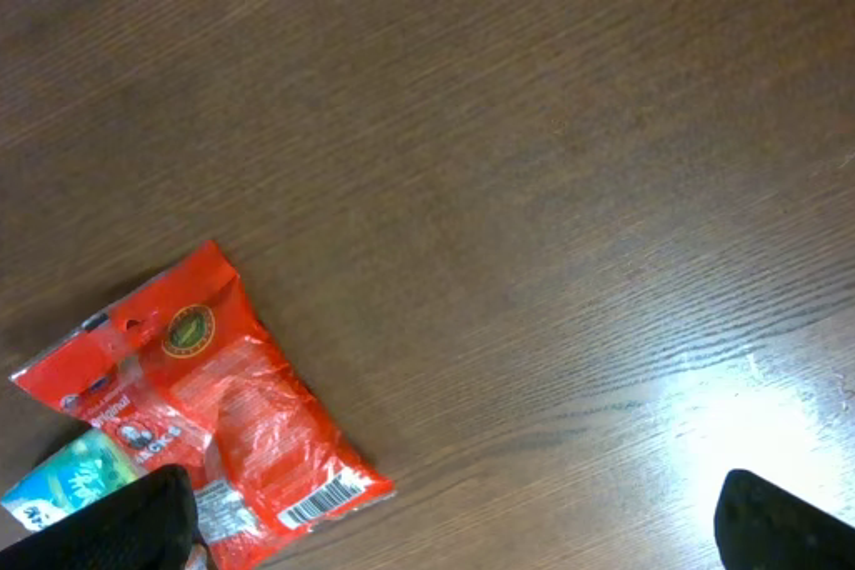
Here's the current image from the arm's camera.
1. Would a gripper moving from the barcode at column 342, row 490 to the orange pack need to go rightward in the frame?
no
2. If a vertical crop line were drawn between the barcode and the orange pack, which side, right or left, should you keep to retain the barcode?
right
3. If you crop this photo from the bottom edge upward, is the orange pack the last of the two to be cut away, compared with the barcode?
yes
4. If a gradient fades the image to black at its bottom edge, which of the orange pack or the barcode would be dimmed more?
the barcode
